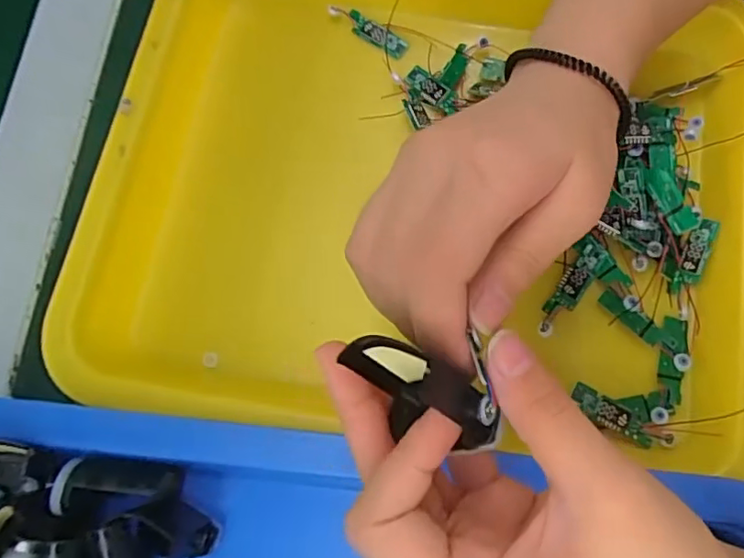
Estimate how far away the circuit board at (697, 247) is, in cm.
28.3
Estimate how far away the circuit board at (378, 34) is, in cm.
32.6
